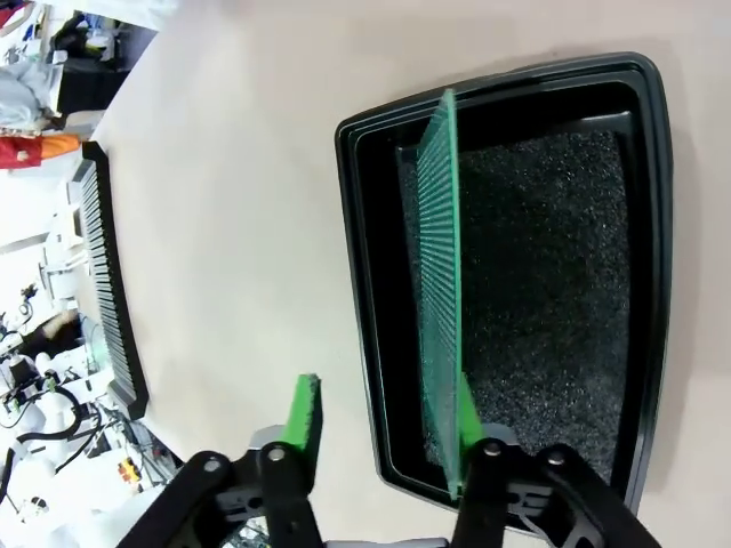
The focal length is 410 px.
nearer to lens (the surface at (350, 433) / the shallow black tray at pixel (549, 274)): shallow black tray at pixel (549, 274)
